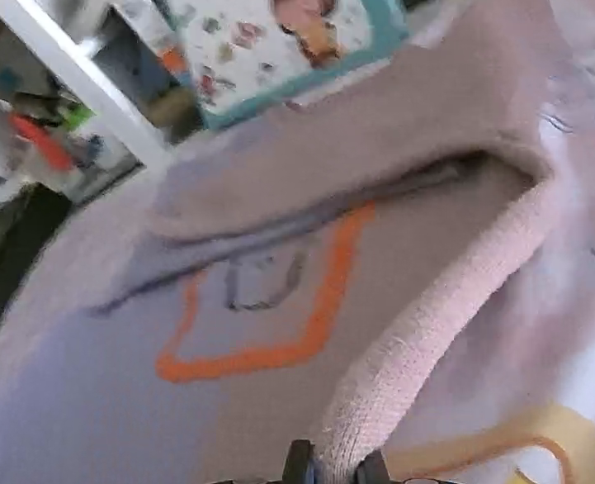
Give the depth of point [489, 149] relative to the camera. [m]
0.280
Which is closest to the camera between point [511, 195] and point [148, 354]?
point [511, 195]
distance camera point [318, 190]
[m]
0.362
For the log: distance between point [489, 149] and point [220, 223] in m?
0.199
